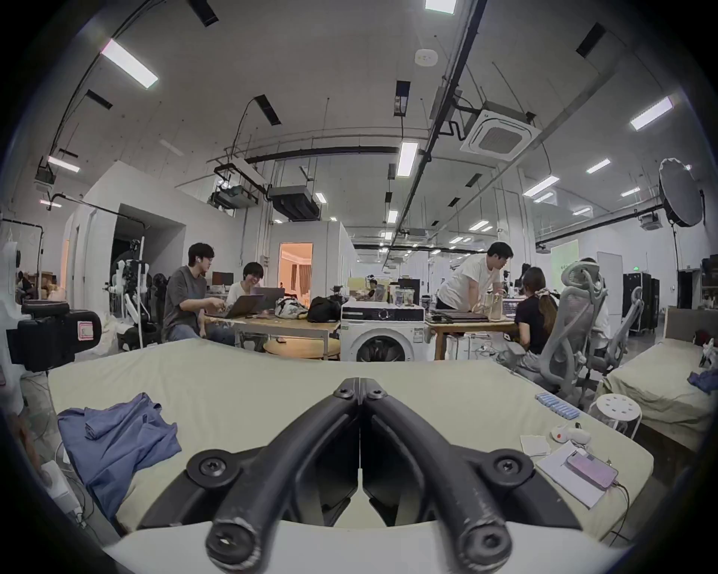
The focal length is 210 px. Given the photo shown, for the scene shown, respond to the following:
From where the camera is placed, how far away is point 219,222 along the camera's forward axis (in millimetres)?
4911

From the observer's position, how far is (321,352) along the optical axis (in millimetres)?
1638

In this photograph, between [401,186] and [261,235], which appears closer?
[261,235]

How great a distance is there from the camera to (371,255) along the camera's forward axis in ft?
28.19

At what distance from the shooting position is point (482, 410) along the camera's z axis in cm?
55.2

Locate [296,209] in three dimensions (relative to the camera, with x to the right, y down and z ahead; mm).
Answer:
(-1743, -2198, 5561)

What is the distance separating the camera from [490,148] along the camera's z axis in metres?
2.49

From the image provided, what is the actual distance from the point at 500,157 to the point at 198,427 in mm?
4448

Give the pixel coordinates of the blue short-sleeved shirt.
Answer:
(116, 446)

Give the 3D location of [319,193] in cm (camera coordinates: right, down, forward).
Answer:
(-158.2, -375.3, 788.2)

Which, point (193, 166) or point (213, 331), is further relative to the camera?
point (193, 166)

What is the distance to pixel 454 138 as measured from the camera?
14.936 feet

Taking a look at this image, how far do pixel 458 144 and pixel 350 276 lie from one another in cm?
600.6

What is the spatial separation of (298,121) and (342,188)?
3810mm

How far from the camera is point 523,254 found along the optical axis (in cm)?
511.0

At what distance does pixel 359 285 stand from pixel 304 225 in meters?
2.76

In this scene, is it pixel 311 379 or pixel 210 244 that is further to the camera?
pixel 210 244

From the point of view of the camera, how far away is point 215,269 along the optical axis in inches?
190.97
